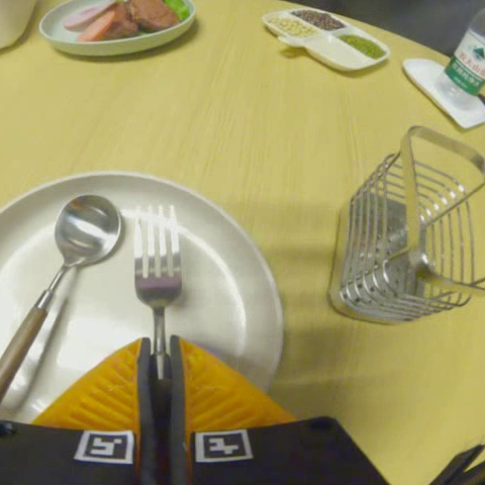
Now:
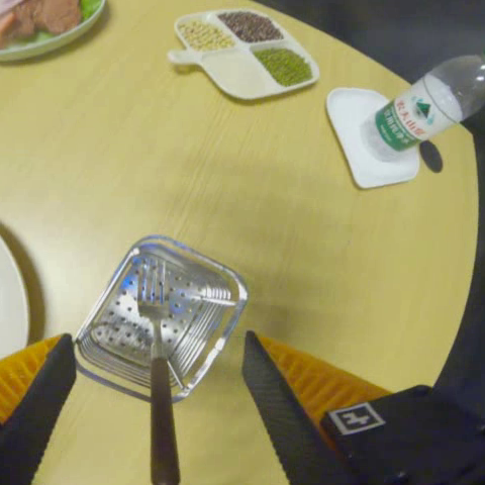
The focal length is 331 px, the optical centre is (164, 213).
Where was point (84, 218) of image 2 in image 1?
[275, 181]
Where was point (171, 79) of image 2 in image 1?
[285, 61]
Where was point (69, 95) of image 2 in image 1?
[201, 79]
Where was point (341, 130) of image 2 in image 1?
[426, 89]
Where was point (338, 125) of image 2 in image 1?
[422, 86]
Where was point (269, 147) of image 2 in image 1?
[389, 106]
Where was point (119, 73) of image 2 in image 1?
[238, 59]
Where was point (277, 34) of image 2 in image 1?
[341, 24]
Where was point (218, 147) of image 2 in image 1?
[355, 108]
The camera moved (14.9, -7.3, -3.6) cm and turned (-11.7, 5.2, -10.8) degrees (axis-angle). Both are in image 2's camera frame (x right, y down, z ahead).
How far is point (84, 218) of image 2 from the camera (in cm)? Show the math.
Match in image 1: (275, 181)
Lens distortion: too large to triangulate
Estimated depth ≈ 29.4 cm
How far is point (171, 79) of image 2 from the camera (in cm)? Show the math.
Match in image 1: (285, 61)
Lens distortion: too large to triangulate
Estimated depth ≈ 33.8 cm
